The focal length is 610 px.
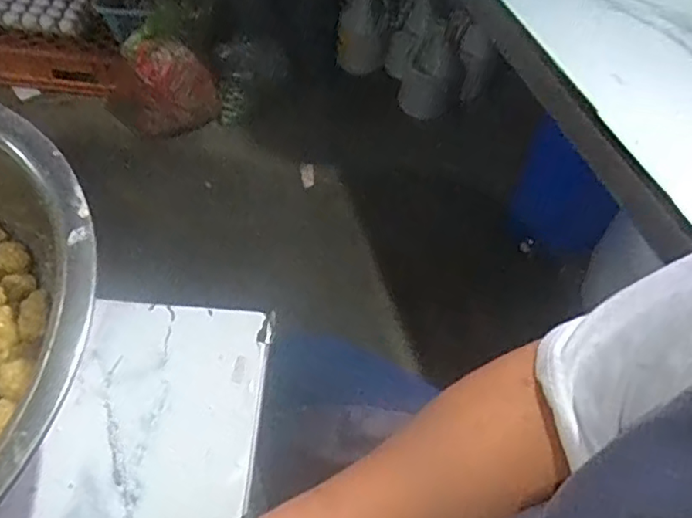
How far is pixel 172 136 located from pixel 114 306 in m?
1.109

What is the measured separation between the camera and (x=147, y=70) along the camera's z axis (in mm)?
1382

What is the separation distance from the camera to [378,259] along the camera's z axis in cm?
150.0

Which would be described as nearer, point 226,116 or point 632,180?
point 632,180

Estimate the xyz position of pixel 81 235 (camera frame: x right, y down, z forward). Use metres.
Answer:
(-0.158, -0.014, 0.353)

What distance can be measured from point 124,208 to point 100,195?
77 mm

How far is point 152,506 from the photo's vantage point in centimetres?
38.9

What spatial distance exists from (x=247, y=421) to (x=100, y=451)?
0.099 m

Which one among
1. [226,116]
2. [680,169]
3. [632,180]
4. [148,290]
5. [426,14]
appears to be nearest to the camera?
[632,180]

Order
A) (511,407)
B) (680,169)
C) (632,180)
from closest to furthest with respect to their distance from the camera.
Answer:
(511,407) < (632,180) < (680,169)

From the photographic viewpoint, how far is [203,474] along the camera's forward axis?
1.332ft

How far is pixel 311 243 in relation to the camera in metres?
1.512

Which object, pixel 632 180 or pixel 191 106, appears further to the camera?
pixel 191 106

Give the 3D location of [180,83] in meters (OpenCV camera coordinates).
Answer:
(-0.400, -0.422, 1.423)

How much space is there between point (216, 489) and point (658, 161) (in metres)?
0.624

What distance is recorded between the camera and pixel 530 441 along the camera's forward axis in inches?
12.05

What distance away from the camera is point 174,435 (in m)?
0.417

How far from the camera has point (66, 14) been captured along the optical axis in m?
1.518

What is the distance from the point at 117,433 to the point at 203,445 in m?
0.059

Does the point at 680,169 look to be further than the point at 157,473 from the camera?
Yes

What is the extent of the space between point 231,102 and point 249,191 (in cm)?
23.9

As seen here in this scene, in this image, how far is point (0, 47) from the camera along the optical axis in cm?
150.0

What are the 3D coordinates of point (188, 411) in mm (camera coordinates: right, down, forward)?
(-112, 107, 428)
